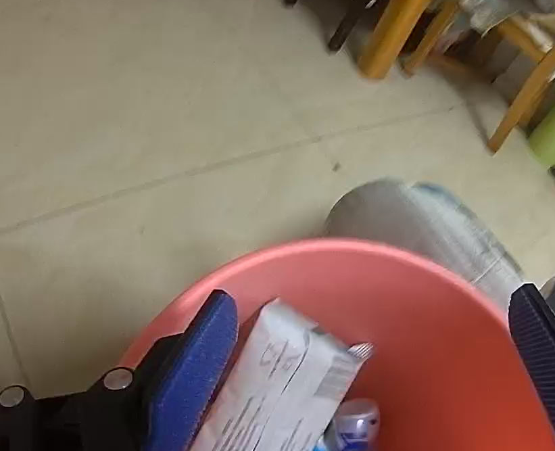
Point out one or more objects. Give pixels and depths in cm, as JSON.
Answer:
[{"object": "grey packet", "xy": [271, 399], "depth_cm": 23.5}, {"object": "pink bucket", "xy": [467, 351], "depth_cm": 21.1}]

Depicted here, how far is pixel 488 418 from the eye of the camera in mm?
201

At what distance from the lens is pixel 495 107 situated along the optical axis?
145.7cm

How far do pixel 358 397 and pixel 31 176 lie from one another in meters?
0.751

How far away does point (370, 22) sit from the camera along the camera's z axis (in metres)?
1.286

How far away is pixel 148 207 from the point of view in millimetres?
790

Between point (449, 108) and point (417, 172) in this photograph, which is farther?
point (449, 108)

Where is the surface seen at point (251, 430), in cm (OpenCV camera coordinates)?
(-2.2, 12.5, 23.2)

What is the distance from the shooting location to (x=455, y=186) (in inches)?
43.36

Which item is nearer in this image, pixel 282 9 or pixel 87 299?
pixel 87 299

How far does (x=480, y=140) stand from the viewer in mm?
1282

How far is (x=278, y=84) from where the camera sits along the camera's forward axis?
1.123 m

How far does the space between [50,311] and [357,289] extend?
0.601 m

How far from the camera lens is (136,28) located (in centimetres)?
109.3

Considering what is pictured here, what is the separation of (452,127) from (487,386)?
4.076 feet

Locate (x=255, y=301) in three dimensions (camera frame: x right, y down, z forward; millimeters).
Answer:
(-12, 37, 202)

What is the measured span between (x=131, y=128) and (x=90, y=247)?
310mm

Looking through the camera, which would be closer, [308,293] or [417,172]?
[308,293]
